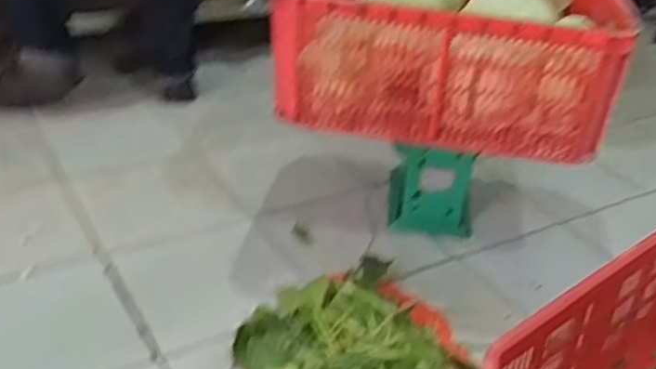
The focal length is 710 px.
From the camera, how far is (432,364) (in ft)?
3.233

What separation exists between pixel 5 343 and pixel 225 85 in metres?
1.172

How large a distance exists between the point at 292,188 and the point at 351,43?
37.0 cm

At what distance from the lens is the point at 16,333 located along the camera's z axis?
1166mm

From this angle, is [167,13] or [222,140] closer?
[222,140]

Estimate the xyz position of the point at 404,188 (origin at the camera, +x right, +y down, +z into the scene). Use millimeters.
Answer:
(164, 8, 1483)

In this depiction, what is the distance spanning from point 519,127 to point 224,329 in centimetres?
61.6

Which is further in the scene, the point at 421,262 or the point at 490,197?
the point at 490,197

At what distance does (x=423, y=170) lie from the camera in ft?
4.726

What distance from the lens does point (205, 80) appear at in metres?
2.106

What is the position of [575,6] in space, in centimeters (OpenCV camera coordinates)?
(51.7, -36.9, 145.4)

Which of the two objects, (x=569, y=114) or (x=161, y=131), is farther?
(x=161, y=131)

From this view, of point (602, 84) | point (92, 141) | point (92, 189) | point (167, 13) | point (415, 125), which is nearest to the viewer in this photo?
point (602, 84)

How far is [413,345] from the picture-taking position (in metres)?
1.014

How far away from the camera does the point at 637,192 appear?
1.566 metres

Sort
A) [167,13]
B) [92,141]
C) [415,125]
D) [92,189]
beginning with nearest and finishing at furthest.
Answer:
[415,125] < [92,189] < [92,141] < [167,13]

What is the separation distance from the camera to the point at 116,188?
1565mm

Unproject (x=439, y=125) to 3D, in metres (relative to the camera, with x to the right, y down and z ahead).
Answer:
(0.202, -0.105, 1.265)

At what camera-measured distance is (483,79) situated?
120.6 cm

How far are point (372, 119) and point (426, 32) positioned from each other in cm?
20.0

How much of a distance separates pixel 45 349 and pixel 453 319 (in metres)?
0.685

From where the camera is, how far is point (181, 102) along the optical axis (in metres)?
1.980

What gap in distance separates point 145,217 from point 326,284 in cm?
54.8
